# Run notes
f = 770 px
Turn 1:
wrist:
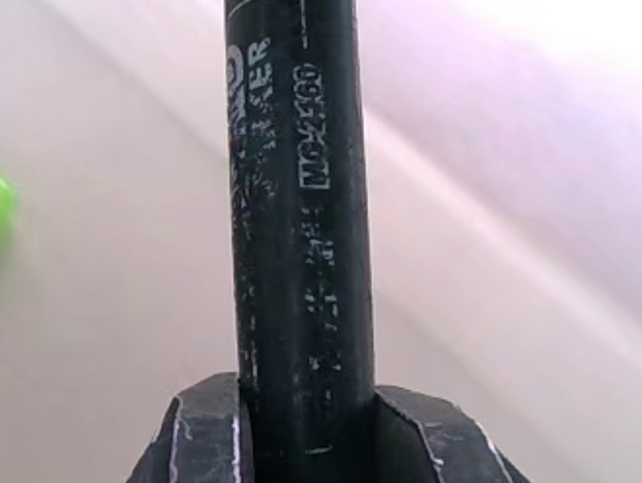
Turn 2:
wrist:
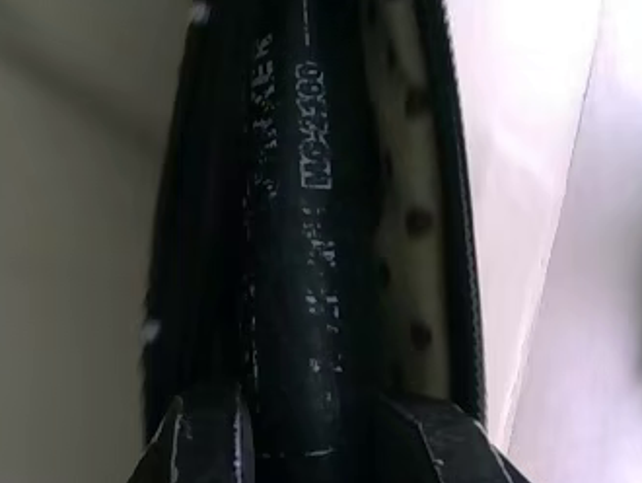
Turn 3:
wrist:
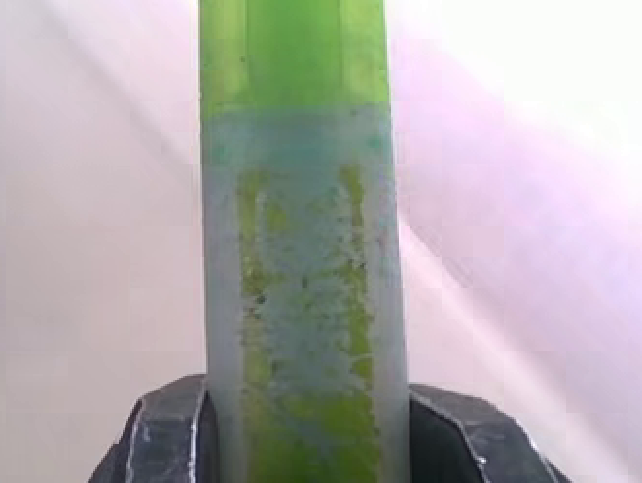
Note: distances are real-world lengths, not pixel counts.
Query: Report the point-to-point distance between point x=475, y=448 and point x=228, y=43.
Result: roughly 0.055 metres
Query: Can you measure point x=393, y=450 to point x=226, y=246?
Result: roughly 0.030 metres
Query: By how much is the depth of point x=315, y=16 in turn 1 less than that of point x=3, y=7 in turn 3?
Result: 0.109 metres
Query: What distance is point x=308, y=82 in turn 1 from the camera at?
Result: roughly 0.095 metres
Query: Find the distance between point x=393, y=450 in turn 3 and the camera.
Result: roughly 0.085 metres
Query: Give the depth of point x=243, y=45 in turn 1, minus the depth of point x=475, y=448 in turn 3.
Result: 0.023 metres
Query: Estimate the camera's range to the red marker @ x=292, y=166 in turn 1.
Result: roughly 0.093 metres
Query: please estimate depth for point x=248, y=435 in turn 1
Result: roughly 0.080 metres
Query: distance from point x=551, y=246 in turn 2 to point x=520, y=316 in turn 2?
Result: roughly 0.031 metres
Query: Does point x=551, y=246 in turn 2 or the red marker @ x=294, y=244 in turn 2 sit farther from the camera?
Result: point x=551, y=246 in turn 2
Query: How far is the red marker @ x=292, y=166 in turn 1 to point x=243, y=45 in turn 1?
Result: roughly 0.017 metres
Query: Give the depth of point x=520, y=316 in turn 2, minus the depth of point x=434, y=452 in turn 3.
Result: 0.181 metres
